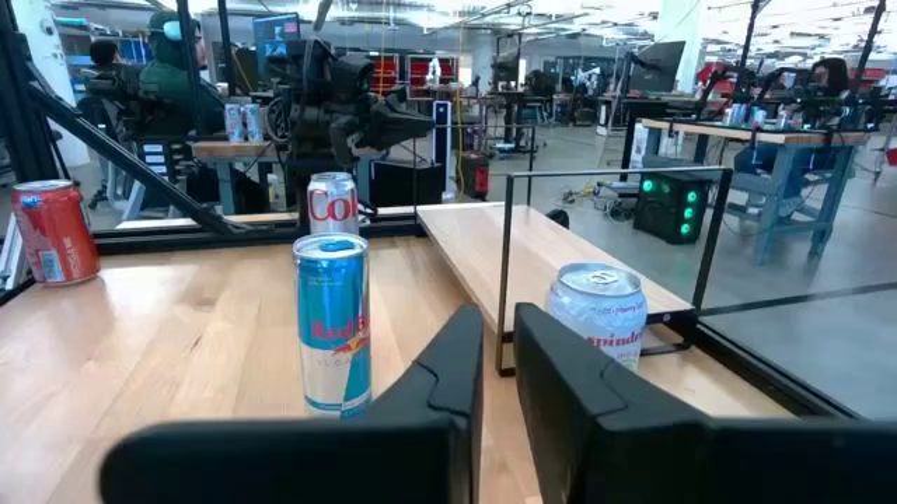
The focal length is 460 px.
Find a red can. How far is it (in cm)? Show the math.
Position in the image: (60, 247)
Edges: (41, 180), (69, 283)
Span in the image = sqrt((69 - 41)^2 + (283 - 180)^2) = 107 px
Actual span: about 12.5 cm
Distance from the camera = focal length * actual span / span in the image = 460 * 12.5 / 107 = 53.7 cm
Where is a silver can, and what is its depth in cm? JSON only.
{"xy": [238, 139], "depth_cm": 188.1}
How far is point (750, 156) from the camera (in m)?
2.968
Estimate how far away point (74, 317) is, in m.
0.491
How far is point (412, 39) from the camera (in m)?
4.346
